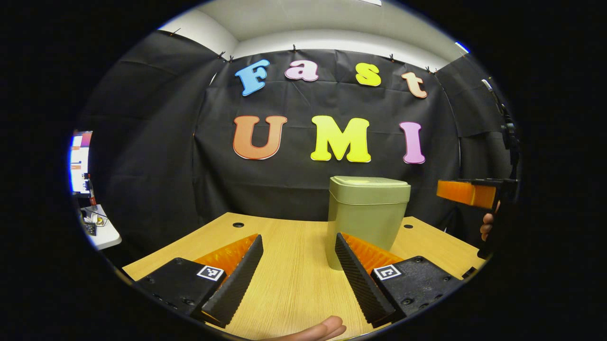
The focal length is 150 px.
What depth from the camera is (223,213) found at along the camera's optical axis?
31.25 inches

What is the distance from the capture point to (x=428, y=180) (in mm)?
676

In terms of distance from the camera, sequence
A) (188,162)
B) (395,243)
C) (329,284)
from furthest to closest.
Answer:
(188,162), (395,243), (329,284)

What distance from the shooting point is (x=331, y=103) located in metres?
0.79

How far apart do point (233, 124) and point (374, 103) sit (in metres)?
0.87

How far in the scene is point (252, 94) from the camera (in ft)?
2.53

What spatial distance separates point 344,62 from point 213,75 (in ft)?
2.98

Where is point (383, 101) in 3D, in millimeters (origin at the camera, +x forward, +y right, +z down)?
(758, 516, -532)

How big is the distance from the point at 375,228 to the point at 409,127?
0.79 m

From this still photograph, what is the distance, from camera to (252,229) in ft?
1.79

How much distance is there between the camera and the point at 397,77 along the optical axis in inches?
26.81

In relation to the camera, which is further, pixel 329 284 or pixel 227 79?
pixel 227 79

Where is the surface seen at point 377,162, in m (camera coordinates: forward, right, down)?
(0.800, 0.434, -0.083)

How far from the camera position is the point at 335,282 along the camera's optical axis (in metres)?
0.27

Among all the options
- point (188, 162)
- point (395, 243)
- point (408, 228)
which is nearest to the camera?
point (395, 243)

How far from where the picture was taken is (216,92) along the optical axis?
0.71 m

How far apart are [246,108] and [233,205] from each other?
0.65m

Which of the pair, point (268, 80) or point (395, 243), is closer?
point (395, 243)

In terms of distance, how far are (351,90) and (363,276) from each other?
3.307 feet

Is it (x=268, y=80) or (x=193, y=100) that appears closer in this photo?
(x=193, y=100)

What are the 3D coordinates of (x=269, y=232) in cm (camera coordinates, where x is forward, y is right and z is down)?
(53.7, -12.8, 25.4)

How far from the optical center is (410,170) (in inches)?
28.65

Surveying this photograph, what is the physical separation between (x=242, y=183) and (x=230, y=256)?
0.73 metres
